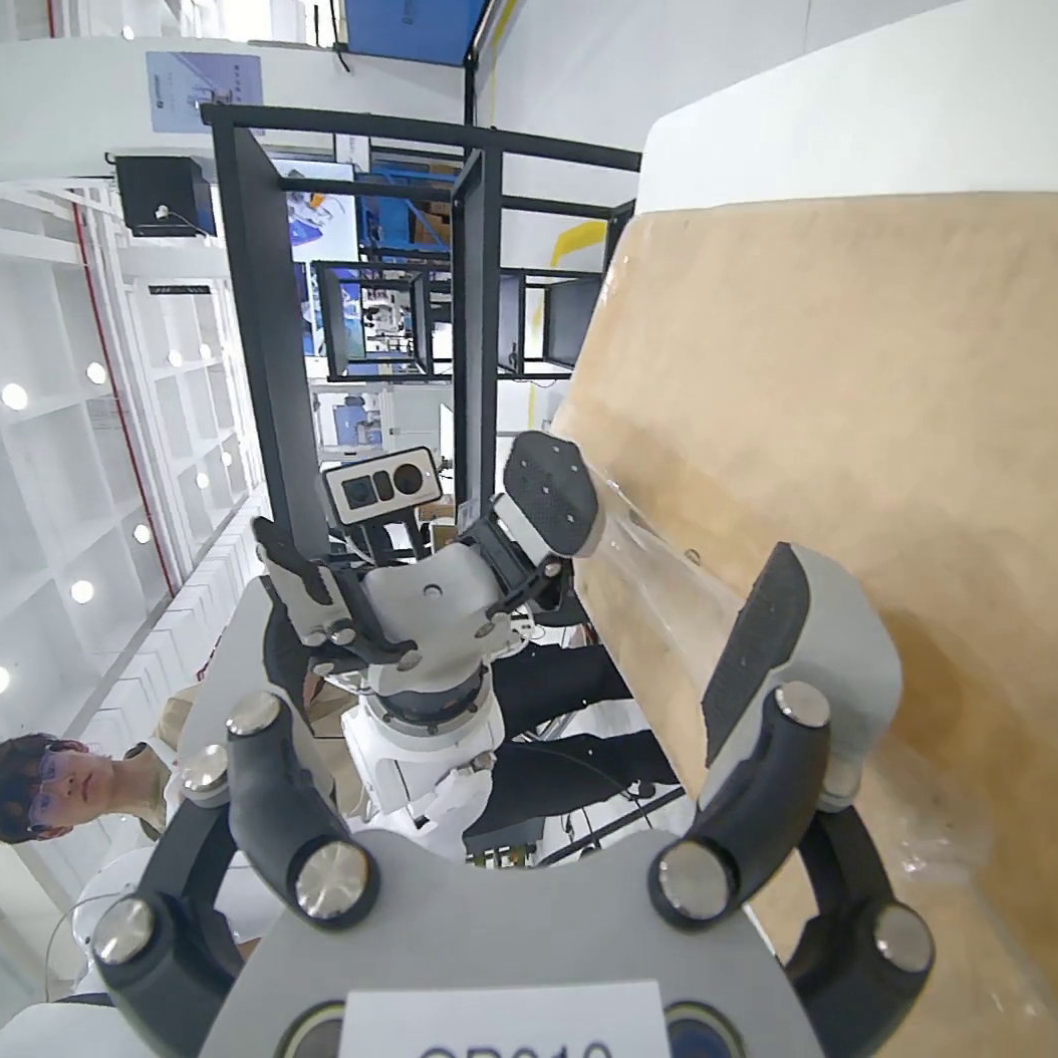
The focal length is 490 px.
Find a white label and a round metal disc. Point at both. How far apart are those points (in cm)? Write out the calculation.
White label: at (584, 1019), depth ≈ 4.6 cm
Round metal disc: at (334, 875), depth ≈ 5.7 cm
Difference in the image plane ≈ 2.9 cm
Depth difference = 5.7 - 4.6 = 1.1 cm
Distance = sqrt(difference in the image plane^2 + depth difference^2) = sqrt(2.9^2 + 1.1^2) = 3.1 cm
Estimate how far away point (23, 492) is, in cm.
394.1
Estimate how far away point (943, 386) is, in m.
0.102
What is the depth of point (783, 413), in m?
0.145
